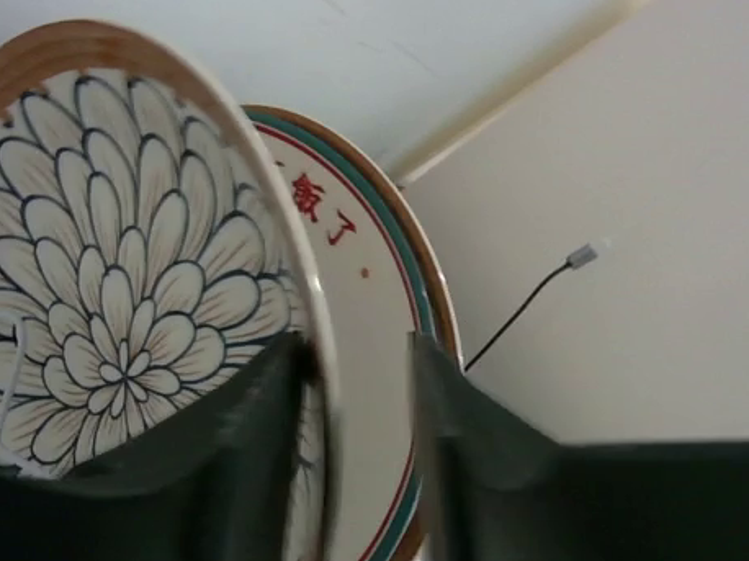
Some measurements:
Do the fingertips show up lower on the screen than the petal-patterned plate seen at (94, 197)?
Yes.

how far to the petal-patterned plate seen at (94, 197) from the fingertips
I'd put it at 3.5 inches.

